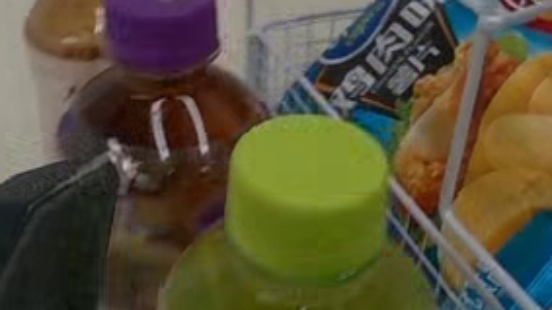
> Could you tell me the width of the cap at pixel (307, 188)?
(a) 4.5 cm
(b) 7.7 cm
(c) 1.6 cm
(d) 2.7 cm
d
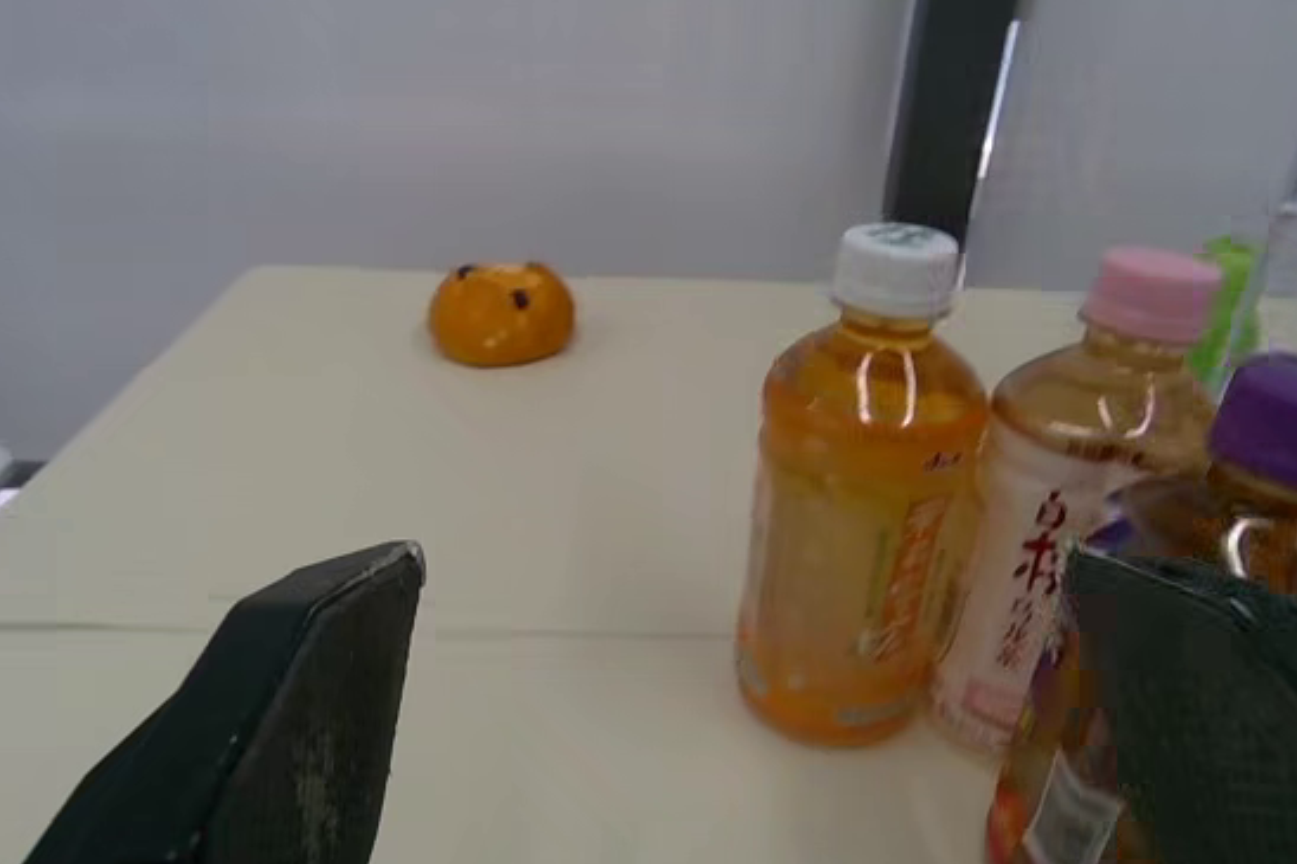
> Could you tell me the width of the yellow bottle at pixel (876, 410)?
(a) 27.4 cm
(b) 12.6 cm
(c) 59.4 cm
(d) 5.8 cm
d
